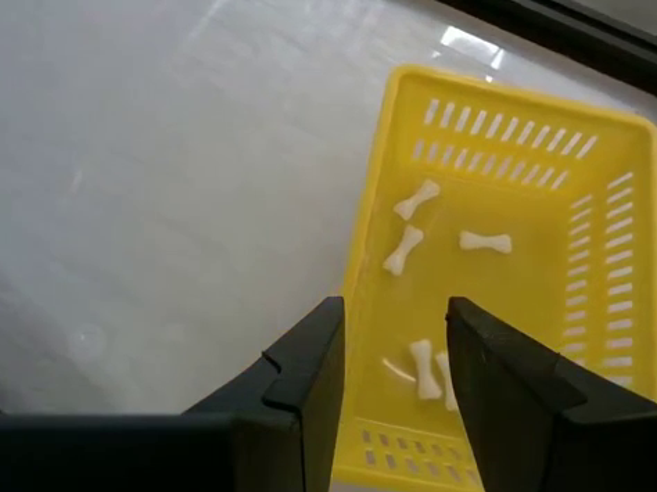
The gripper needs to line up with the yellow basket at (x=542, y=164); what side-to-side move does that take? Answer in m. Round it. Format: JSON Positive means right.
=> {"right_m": 0.07}
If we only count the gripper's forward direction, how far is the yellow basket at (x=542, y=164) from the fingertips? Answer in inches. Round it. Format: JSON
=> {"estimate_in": 4}
